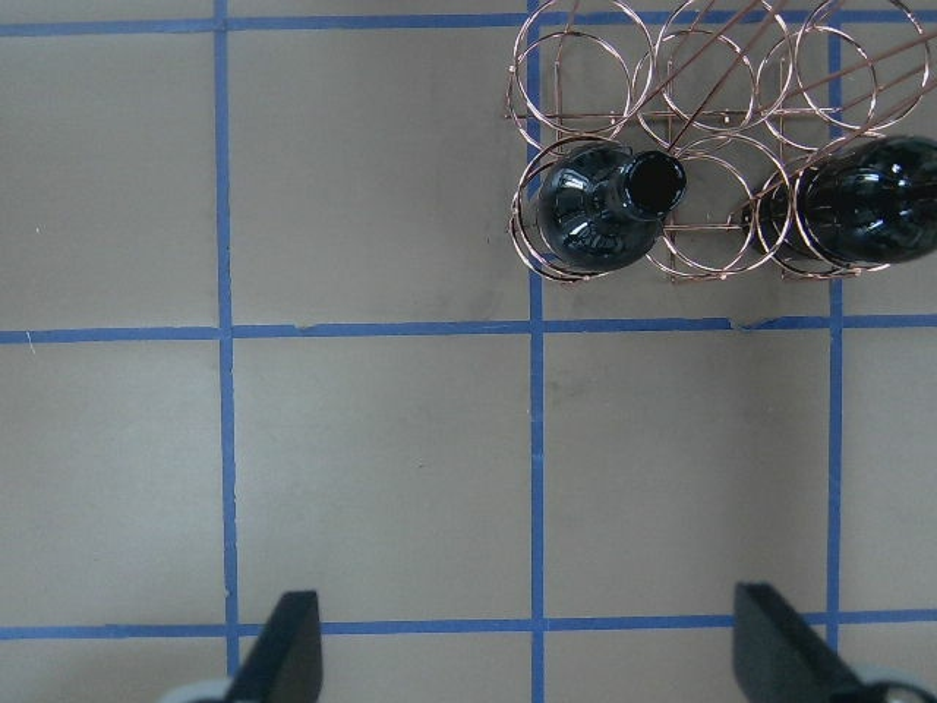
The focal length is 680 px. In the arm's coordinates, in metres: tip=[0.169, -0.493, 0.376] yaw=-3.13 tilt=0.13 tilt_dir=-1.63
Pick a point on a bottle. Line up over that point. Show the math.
Bottle: pixel (620, 183)
Spot straight below the gripper: (484, 435)
Error right in the picture: about 0.054 m
Error up in the picture: about 0.129 m
Picture right, in the arm's axes = (cos(yaw), sin(yaw)) = (cos(-3.13), sin(-3.13)) = (-1.000, -0.012)
Picture up, in the arm's axes = (-sin(yaw), cos(yaw)) = (0.012, -1.000)
Move = error right * picture right + error up * picture up = 0.054 * (-1.000, -0.012) + 0.129 * (0.012, -1.000) = (-0.052, -0.130) m
New position = tip + move = (0.169, -0.493) + (-0.052, -0.130) = (0.117, -0.623) m
Length of the move = sqrt((-0.052)^2 + (-0.130)^2) = 0.140 m
Lined up before the move (within 0.02 m)? 0.140 >= 0.02, so no
